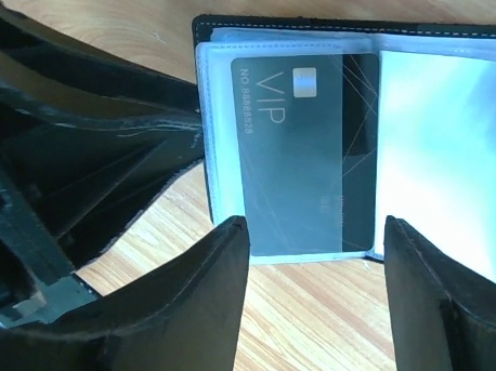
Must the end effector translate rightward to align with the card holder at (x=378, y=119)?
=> yes
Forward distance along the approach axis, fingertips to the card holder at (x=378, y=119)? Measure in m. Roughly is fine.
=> The approach depth from the fingertips to the card holder at (x=378, y=119) is about 0.05 m.
